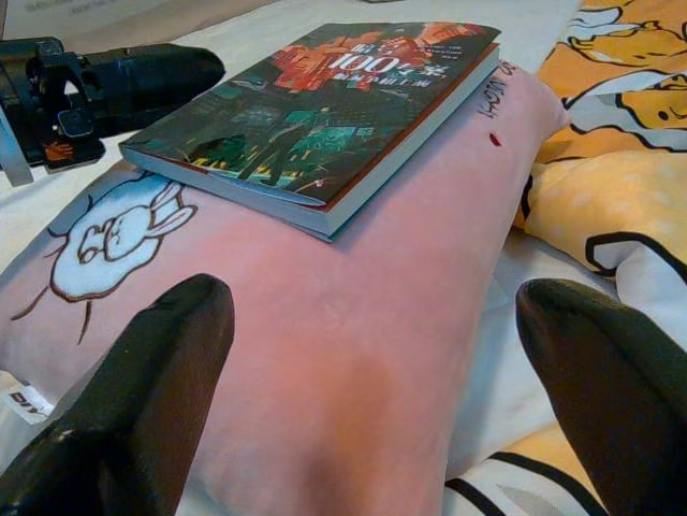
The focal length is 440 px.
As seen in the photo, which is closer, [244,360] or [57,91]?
[244,360]

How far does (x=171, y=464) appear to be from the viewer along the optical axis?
2.71 inches

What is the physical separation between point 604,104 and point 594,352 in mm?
462

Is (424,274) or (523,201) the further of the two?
(523,201)

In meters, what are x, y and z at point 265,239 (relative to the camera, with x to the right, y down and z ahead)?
(-0.033, -0.006, 0.184)

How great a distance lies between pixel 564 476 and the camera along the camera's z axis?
18.3cm

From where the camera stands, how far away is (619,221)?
264mm

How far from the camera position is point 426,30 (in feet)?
0.953

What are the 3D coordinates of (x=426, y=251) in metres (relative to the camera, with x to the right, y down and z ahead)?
(0.037, -0.001, 0.195)

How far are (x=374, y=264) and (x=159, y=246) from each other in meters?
0.097

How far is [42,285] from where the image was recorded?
0.211m

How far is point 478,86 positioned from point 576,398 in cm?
24.0

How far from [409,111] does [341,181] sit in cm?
6.4

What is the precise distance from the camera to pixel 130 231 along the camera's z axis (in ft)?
0.686

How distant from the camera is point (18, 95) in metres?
0.205

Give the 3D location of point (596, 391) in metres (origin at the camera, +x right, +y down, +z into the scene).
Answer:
(0.044, 0.024, 0.075)

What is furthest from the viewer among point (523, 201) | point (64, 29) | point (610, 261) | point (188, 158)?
point (64, 29)

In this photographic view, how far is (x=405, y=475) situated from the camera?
0.512 ft

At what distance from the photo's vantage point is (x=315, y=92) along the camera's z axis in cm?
25.0

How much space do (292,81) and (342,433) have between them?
0.680ft

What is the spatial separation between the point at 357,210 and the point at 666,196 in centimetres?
21.0

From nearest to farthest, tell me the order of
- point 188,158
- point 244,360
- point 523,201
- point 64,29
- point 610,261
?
point 244,360 → point 188,158 → point 610,261 → point 523,201 → point 64,29

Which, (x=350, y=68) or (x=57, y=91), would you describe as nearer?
(x=57, y=91)
